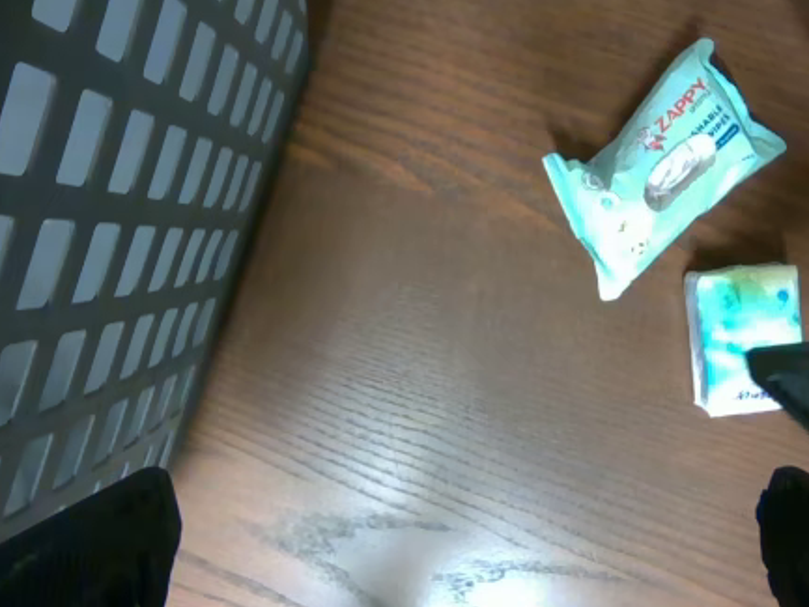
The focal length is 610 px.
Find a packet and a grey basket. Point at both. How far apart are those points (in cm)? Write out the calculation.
Packet: at (692, 146), depth ≈ 29.7 cm
Grey basket: at (81, 75), depth ≈ 15.7 cm
Gap across the image ≈ 21.3 cm
Depth gap = 29.7 - 15.7 = 14.0 cm
Total distance = √(gap across the image² + depth gap²) = √(21.3² + 14.0²) = 25.5 cm
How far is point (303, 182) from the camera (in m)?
0.352
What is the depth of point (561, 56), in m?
0.338
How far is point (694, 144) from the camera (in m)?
0.297
